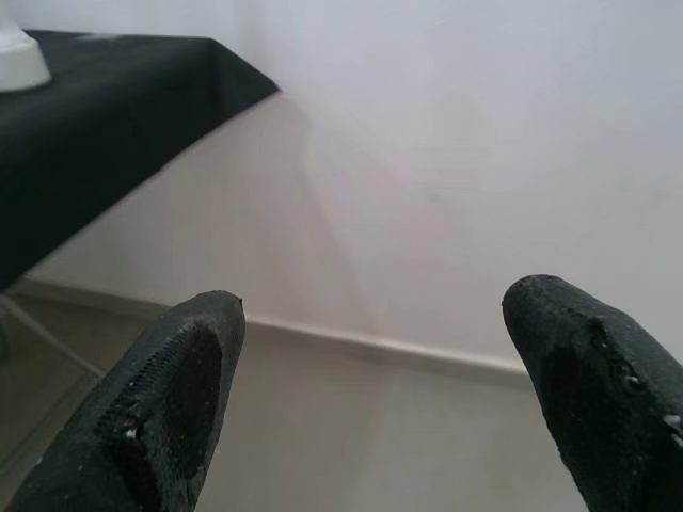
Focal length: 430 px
In this picture, how far from the camera is the surface at (597, 378)? Use mm. Format: JSON
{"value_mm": 68}

Which one is closer to the lens, the surface at (20, 109) or the surface at (189, 315), in this image? Format: JSON
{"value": "surface at (189, 315)"}

What's the z-distance of the surface at (402, 328) from the camera? Use mm. Format: JSON
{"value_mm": 893}

Which is farther out, the surface at (350, 328) or the surface at (593, 387)? Format: JSON
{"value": "surface at (350, 328)"}

Camera distance of the surface at (193, 310)? Use mm. Format: JSON
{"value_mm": 80}

